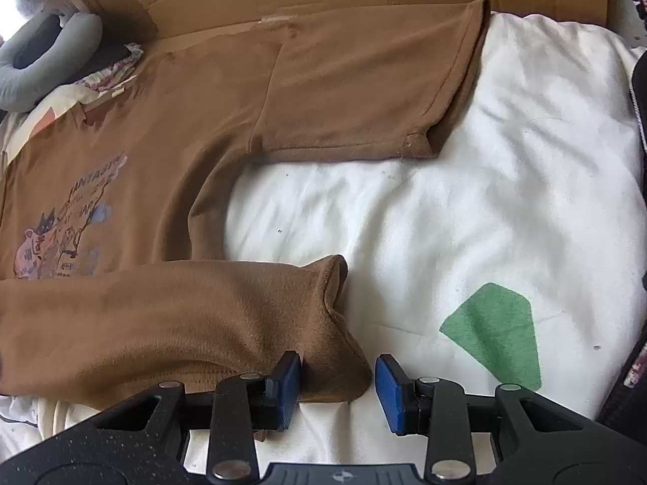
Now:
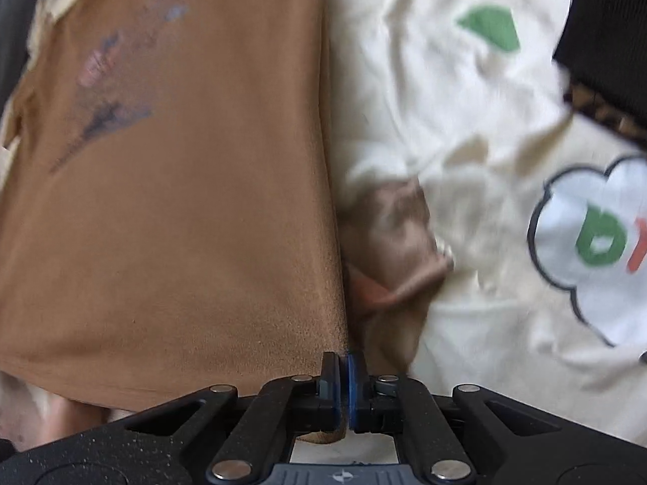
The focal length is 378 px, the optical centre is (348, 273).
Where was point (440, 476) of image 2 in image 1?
on the gripper
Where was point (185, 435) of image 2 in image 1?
on the gripper
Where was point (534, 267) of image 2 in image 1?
out of view
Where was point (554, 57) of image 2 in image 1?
hidden
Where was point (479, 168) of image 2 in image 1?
out of view
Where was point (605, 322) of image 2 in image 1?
out of view
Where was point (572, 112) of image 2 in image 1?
out of view
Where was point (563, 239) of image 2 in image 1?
out of view
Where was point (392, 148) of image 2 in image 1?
out of view
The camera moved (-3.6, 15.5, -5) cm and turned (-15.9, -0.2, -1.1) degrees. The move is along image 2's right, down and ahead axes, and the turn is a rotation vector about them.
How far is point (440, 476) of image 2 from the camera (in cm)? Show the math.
In image 1: it moves with the camera, so can't triangulate
Depth ≈ 5.4 cm
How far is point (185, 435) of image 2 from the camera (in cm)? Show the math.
In image 1: it moves with the camera, so can't triangulate
Depth ≈ 6.4 cm
